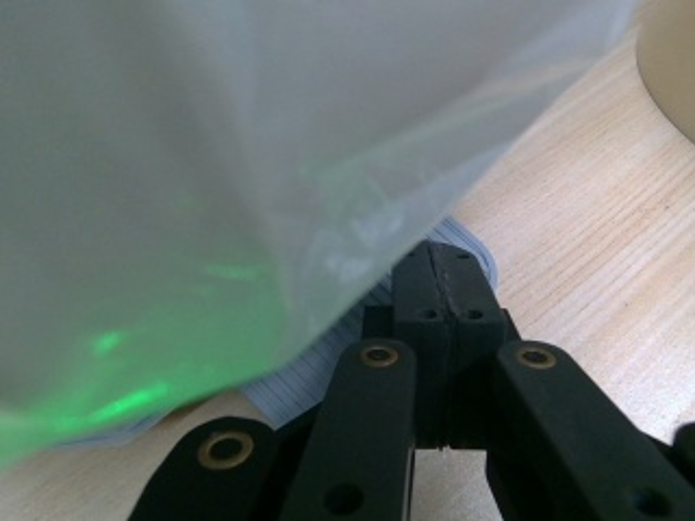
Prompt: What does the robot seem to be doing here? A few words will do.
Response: Possibly handling a plastic bag or sheet

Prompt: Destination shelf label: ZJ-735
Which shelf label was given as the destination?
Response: The destination shelf label is ZJ-735.

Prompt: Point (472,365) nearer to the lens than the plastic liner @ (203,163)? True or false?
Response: True.

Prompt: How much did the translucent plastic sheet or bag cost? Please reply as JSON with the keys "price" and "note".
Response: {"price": null, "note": "The photo doesn't show what it cost, so I can't tell."}

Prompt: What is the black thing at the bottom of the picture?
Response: It is a black gripper with its jaws closed together.

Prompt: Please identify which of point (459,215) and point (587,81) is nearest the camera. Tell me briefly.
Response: The nearer one is point (459,215).

